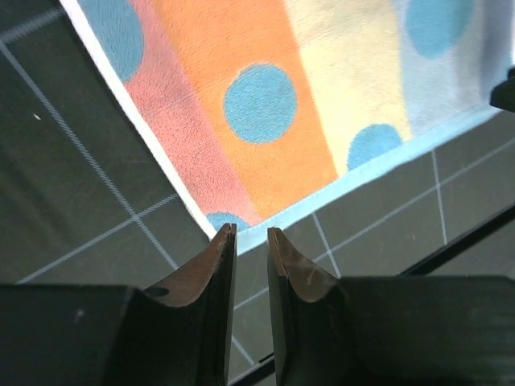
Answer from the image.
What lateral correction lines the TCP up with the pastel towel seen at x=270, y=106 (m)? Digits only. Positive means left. -0.011
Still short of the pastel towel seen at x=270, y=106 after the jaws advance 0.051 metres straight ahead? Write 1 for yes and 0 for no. 1
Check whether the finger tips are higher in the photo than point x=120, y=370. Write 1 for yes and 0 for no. 1
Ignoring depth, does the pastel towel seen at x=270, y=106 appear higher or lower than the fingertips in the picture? higher
